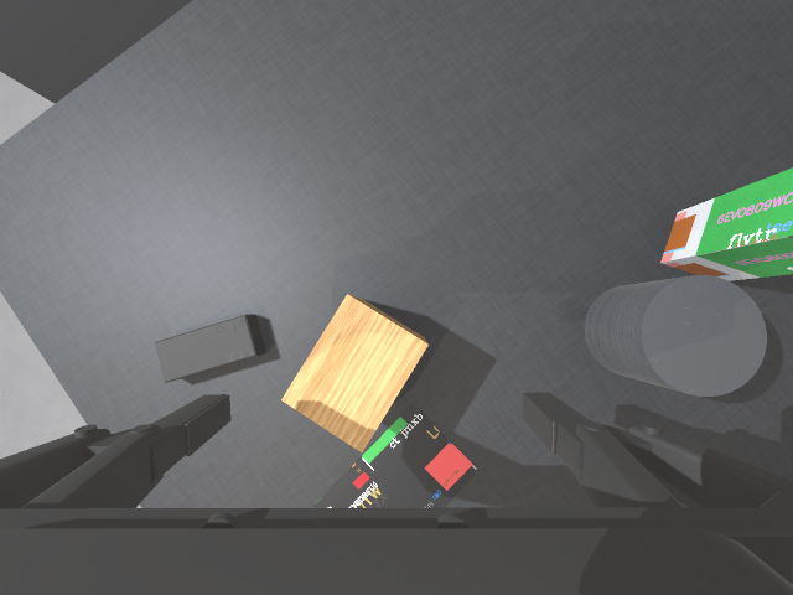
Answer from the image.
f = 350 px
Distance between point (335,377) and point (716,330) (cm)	16.9 cm
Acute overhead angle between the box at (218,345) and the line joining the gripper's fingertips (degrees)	16 deg
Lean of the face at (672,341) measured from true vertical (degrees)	90 deg
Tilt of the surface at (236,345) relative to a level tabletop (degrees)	0 deg
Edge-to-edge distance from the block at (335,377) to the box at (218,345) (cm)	3.2 cm
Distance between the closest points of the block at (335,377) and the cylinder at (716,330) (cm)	9.3 cm
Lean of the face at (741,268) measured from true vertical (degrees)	0 deg
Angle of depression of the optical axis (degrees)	86 deg
